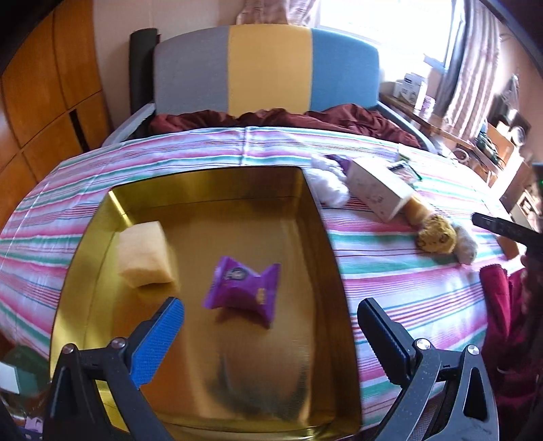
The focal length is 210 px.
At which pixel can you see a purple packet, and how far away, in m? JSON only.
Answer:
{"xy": [242, 287], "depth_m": 0.169}

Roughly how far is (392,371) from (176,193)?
0.294 m

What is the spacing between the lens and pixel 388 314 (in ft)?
0.611

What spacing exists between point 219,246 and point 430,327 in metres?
0.272

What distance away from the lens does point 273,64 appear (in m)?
0.693

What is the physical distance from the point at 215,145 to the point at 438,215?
0.419 meters

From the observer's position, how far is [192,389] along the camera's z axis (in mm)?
141

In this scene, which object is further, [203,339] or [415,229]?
[415,229]

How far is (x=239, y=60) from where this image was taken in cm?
67.0

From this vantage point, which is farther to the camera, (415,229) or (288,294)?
(415,229)

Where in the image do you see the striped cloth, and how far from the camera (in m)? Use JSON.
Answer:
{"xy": [390, 282], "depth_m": 0.212}

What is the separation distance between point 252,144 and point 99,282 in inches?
14.34

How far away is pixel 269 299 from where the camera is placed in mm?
175

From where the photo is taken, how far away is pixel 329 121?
0.568 m

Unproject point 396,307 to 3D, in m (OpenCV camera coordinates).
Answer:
(0.141, 0.078, 0.192)

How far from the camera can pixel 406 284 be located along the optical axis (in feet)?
0.692

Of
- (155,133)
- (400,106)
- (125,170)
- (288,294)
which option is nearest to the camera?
(288,294)

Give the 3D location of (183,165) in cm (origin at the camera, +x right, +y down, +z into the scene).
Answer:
(-15.6, -13.0, 33.9)

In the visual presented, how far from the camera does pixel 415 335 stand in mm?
169

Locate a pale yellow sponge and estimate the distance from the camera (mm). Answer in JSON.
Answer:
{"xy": [146, 254], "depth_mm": 185}
